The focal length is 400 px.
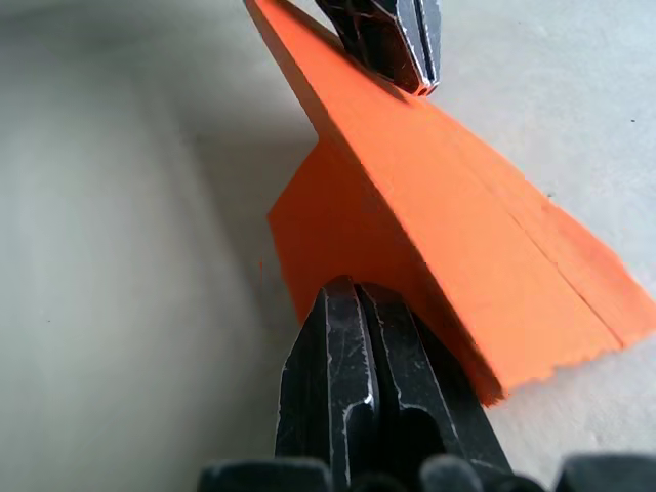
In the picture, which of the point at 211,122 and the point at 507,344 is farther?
the point at 211,122

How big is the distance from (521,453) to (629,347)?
3.8 cm

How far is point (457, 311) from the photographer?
0.065 meters

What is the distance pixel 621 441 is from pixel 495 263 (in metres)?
0.046

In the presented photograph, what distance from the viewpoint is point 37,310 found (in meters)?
0.108

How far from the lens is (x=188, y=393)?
94 mm

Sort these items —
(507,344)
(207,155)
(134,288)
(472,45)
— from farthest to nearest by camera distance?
(472,45)
(207,155)
(134,288)
(507,344)

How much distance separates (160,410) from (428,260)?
0.071 metres

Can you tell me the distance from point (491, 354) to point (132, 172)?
12.3 centimetres

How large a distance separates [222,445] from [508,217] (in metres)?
0.085

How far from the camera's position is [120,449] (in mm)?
88

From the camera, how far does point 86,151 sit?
141mm

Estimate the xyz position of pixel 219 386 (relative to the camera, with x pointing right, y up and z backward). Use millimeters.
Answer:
(-26, -34, -94)

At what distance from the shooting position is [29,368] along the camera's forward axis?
9.9 cm

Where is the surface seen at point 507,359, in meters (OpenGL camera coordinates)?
(0.028, -0.018, -0.063)

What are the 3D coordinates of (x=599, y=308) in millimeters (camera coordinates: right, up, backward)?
(58, -14, -85)

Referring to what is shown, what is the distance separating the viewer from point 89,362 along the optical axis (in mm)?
100

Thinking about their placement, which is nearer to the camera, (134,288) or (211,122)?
(134,288)

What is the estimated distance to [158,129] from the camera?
5.69 inches

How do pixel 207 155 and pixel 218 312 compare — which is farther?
pixel 207 155

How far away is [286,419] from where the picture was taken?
0.198 ft

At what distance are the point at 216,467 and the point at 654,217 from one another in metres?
0.128

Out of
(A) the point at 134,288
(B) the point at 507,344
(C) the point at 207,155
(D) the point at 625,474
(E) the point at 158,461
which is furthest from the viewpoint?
(C) the point at 207,155
